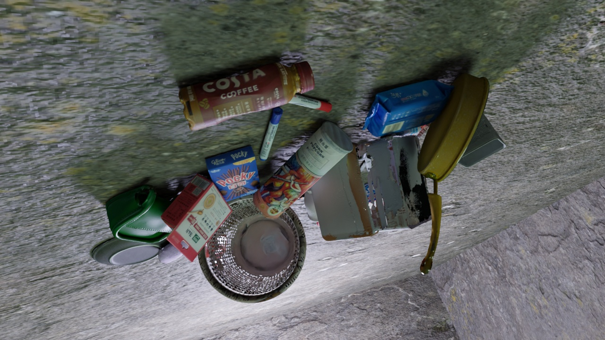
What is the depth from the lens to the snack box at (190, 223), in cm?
79.8
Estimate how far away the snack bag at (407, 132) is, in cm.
88.8
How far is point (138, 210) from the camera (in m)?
0.759
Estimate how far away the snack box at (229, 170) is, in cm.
81.6
